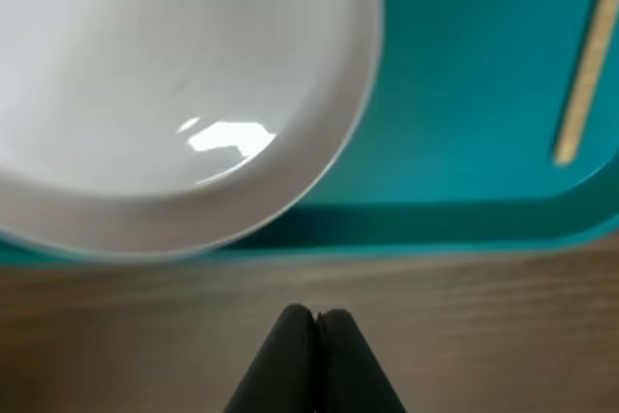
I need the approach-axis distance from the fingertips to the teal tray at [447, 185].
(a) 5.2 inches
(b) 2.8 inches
(a)
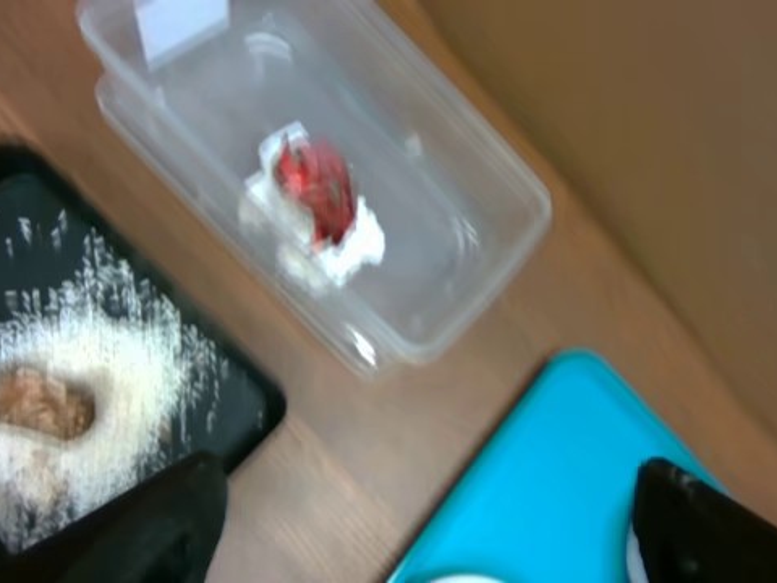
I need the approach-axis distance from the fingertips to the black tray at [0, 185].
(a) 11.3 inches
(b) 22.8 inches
(a)
